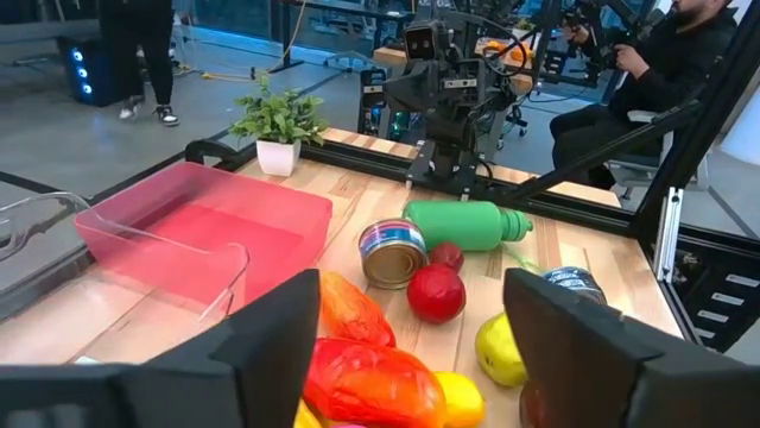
Suppose this photo were printed on window glass so it reads correctly from indoors. Seen from outdoors, is the orange pepper at (352, 319) to the right or left of the green bottle at (473, 225)?
Answer:
Right.
If the orange pepper at (352, 319) is struck on the side facing toward the green bottle at (473, 225), which way does it get knocked from the camera's view, left or right?
Answer:
Left.
In the camera's view, which direction should the gripper travel to reach the red tomato at (436, 296), right or left?
Answer:
Right.
